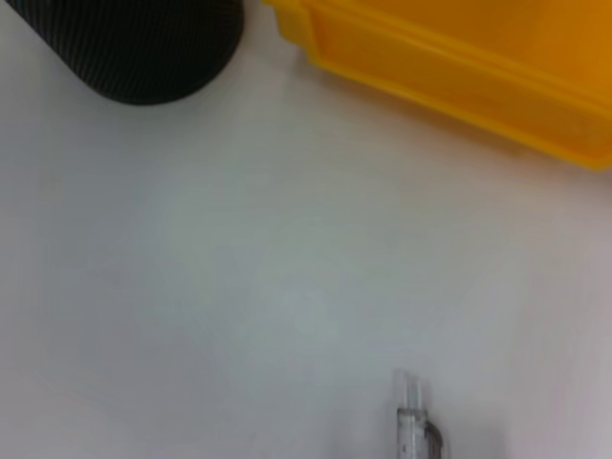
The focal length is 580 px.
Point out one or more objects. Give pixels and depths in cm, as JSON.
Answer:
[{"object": "pen holder", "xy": [135, 49], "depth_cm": 20.0}, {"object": "trash can", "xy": [449, 67], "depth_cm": 18.6}]

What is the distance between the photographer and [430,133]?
0.234 meters

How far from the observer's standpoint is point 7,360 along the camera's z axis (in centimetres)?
22.3

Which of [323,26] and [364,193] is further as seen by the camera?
[364,193]

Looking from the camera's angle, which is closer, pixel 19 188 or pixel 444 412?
pixel 444 412

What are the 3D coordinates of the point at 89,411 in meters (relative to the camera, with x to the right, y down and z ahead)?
(-0.083, 0.067, 0.217)

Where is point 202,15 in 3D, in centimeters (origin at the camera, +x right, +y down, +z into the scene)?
(-3.9, -7.6, 20.7)

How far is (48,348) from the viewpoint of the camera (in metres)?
0.223

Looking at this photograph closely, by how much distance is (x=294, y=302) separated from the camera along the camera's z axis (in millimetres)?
222

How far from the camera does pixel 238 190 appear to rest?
23.3 cm

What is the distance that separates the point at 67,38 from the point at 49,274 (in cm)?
9.2

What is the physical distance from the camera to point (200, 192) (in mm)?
233

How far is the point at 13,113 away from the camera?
0.802 feet

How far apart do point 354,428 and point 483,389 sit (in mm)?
49

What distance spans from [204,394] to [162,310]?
36 mm

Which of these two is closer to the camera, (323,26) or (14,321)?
(323,26)

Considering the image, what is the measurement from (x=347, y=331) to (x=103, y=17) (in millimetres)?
135

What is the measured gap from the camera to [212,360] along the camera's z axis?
0.219 m
